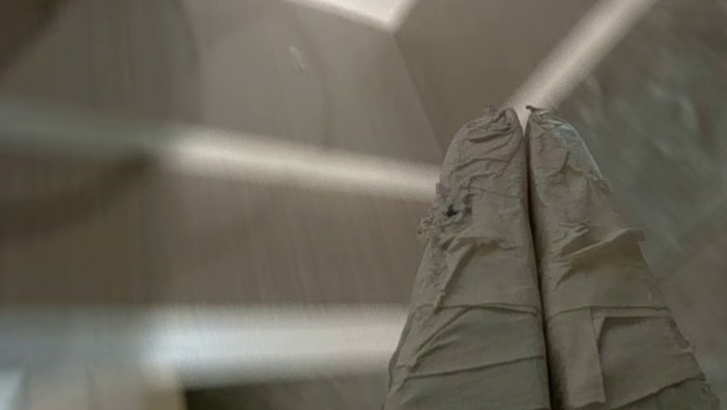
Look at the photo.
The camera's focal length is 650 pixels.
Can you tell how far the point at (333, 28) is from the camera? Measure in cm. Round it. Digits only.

38

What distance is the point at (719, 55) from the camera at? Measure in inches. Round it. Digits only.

14

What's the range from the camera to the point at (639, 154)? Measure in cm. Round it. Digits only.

39

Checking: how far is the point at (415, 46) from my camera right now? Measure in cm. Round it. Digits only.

39

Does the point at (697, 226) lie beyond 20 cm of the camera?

Yep.

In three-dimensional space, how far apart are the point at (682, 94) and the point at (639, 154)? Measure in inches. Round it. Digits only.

2

